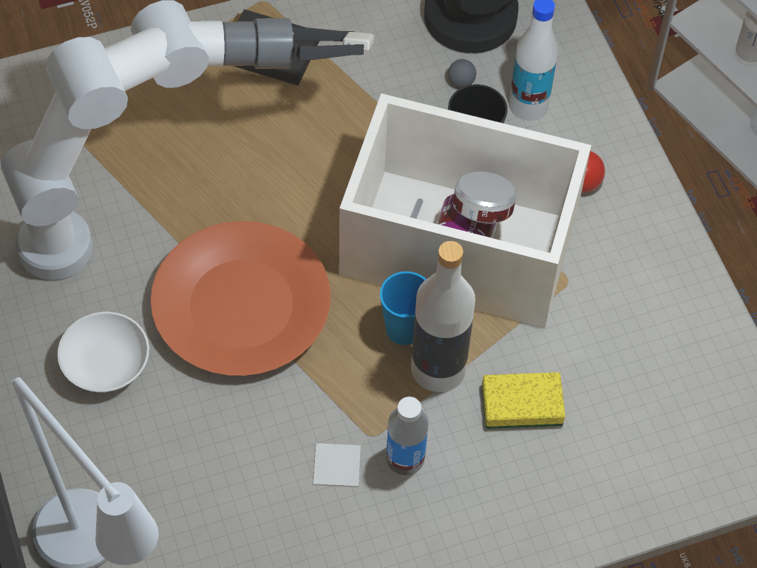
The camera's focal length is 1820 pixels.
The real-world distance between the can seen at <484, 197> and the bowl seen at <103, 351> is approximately 56 cm.
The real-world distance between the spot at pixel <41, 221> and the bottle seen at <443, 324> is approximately 56 cm.
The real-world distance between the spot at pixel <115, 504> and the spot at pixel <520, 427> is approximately 70 cm.
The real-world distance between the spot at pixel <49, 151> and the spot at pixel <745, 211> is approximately 181 cm.
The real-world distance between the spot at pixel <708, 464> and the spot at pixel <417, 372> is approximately 41 cm.
